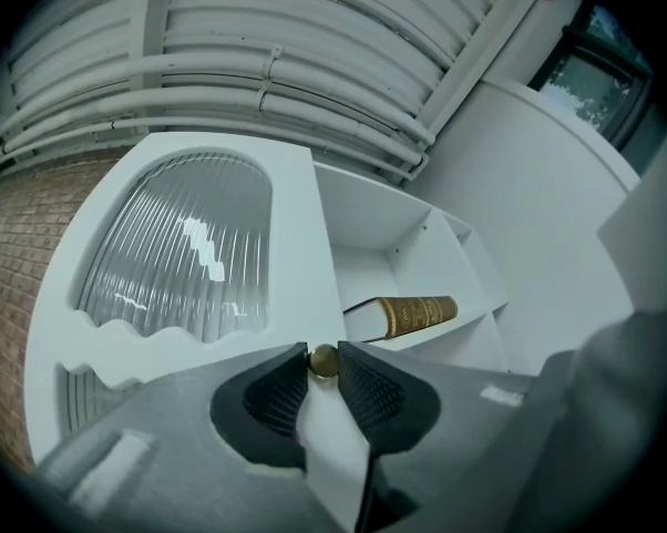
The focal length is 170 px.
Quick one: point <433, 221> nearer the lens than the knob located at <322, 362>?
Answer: No.
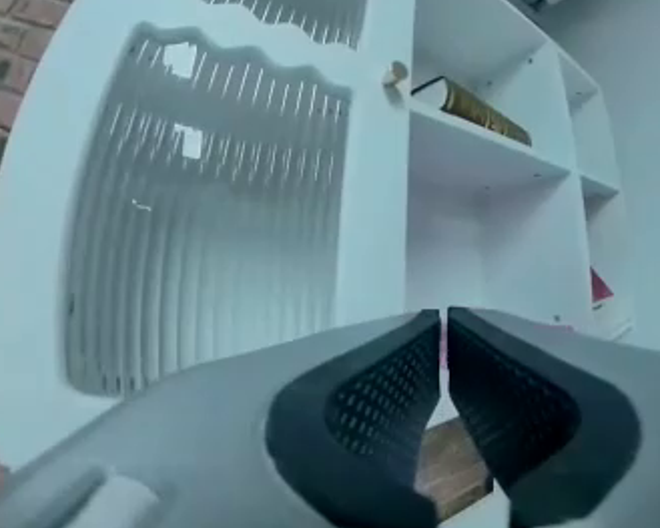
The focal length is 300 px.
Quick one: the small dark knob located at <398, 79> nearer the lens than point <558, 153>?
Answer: Yes.
